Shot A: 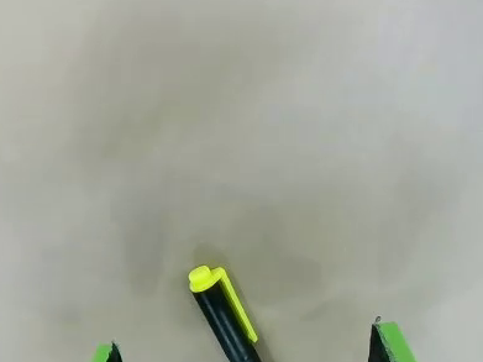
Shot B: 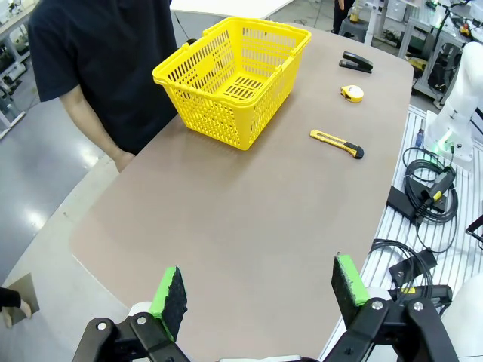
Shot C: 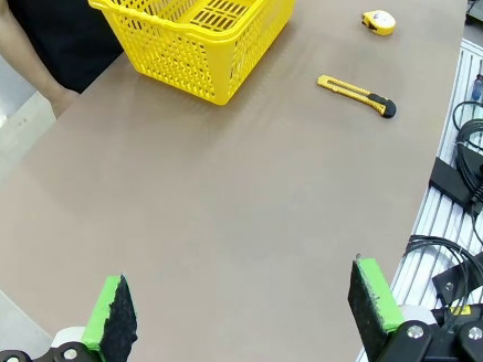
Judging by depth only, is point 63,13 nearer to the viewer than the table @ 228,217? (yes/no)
No
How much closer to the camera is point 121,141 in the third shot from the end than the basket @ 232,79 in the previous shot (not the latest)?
65.4 centimeters
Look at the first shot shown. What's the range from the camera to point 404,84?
14.3 centimeters
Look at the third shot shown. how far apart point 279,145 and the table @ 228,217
14.4 centimeters
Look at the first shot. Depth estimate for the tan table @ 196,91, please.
14.5 centimeters
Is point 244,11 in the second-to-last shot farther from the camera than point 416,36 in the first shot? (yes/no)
Yes
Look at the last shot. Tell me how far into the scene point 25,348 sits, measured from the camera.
121.8 centimeters
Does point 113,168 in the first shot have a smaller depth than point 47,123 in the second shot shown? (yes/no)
Yes
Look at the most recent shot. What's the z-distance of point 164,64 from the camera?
59.5 centimeters
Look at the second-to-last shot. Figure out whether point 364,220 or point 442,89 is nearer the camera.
Point 364,220
